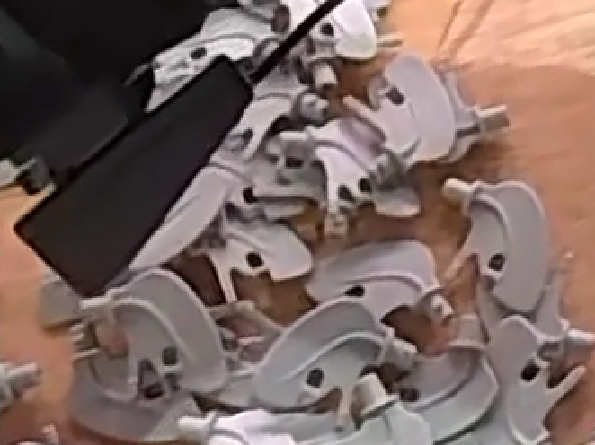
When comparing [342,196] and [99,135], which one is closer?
[99,135]

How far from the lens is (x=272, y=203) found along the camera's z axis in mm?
413

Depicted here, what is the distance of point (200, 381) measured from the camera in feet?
1.29

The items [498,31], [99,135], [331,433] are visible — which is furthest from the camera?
[498,31]

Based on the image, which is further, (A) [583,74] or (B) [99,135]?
(A) [583,74]

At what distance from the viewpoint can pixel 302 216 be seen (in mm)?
412

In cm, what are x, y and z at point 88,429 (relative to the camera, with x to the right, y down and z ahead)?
(-6.5, 6.6, 40.0)

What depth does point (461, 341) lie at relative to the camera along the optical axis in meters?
0.38

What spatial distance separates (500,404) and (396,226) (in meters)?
0.07

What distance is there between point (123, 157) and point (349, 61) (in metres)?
0.13

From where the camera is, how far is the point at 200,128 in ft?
1.06

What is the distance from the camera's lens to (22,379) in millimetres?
401

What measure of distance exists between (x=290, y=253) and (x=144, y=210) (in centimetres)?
9.0

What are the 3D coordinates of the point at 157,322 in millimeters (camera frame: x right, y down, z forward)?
(-44, 32, 402)

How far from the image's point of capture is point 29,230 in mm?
320

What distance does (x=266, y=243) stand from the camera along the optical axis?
1.342ft

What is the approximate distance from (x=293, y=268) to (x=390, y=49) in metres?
0.09

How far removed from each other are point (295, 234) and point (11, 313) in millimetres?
96

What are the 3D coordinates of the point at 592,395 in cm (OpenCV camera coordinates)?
(9.4, 5.6, 38.1)

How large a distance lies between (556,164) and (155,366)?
0.15m

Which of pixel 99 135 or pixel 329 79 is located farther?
pixel 329 79

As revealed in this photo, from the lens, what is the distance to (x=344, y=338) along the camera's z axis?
1.269 ft

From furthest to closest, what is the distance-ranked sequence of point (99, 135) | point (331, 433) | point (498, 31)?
1. point (498, 31)
2. point (331, 433)
3. point (99, 135)
